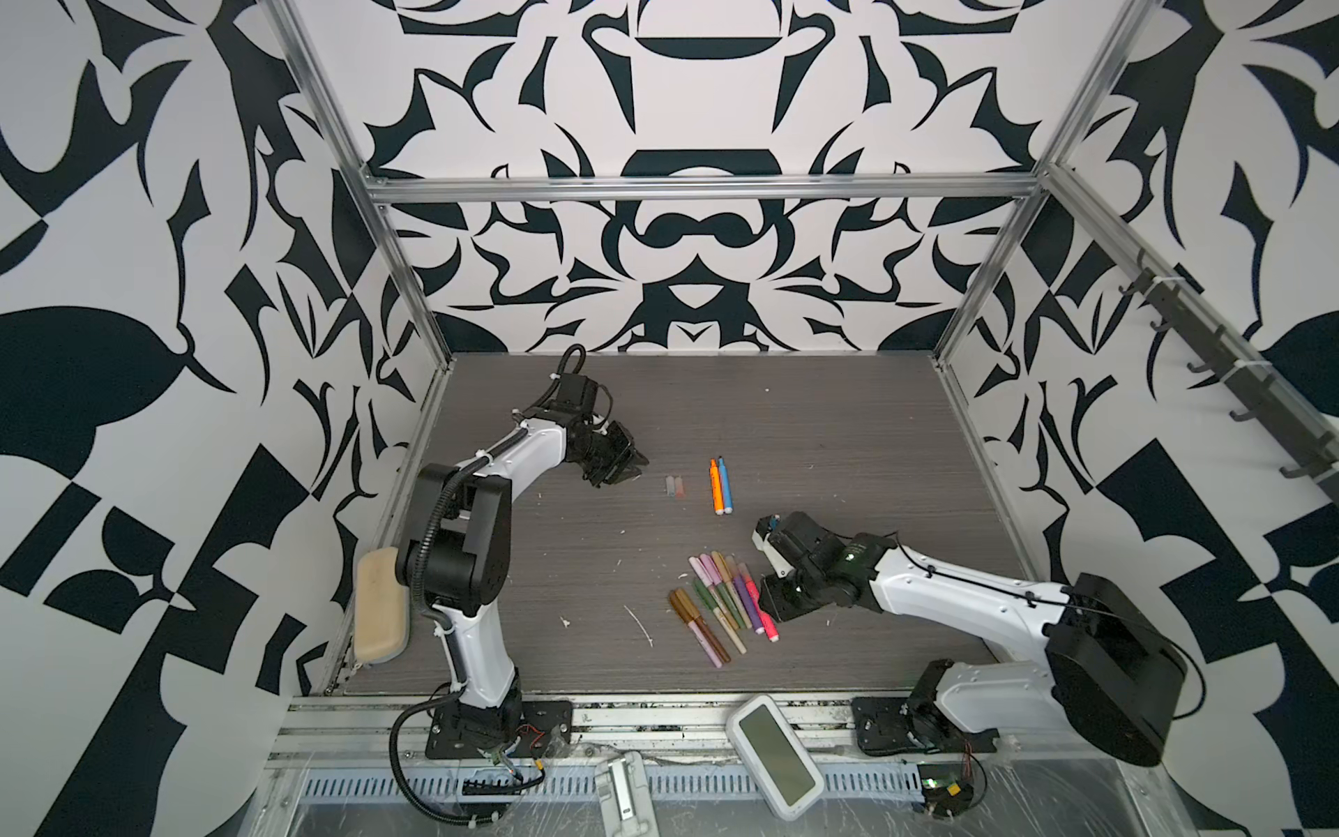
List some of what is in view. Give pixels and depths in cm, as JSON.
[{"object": "orange highlighter pen", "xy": [717, 488], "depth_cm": 99.2}, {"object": "small circuit board", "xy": [946, 788], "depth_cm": 71.4}, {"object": "aluminium horizontal back bar", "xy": [369, 184], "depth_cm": 92.8}, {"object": "white bracket front rail", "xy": [627, 809], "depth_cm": 67.5}, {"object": "grey hook rack", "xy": [1265, 399], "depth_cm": 56.1}, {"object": "white tablet device", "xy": [776, 761], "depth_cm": 69.0}]
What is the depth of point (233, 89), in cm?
68.3
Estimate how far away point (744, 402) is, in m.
1.231
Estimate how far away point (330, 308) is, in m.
0.884
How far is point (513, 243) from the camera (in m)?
1.056
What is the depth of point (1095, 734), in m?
0.449
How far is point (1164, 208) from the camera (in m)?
0.724
